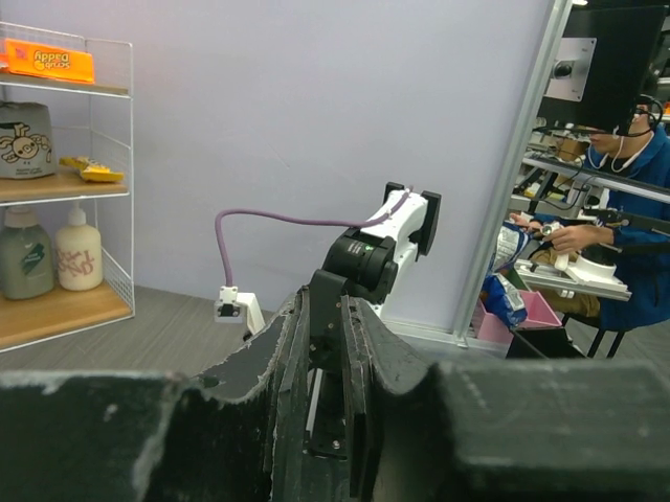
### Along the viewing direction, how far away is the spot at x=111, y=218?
34.6 in

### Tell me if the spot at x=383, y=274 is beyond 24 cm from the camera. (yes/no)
yes

